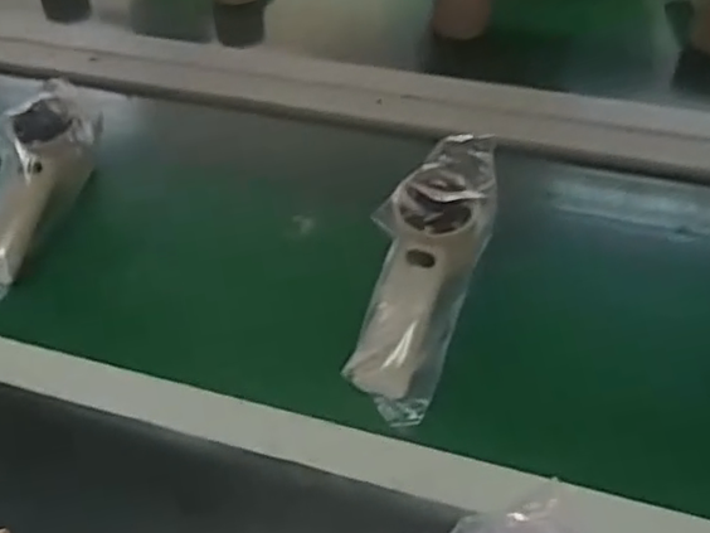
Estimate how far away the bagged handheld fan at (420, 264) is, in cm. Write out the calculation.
Edge pixels: (491, 139), (388, 425)
True span ≈ 19.6 cm
Span in the image = √((491 - 388)² + (425 - 139)²) = 304 px
Focal length ≈ 790 px
Depth = focal length × true span / span in the image = 790 × 19.6 / 304 = 50.9 cm
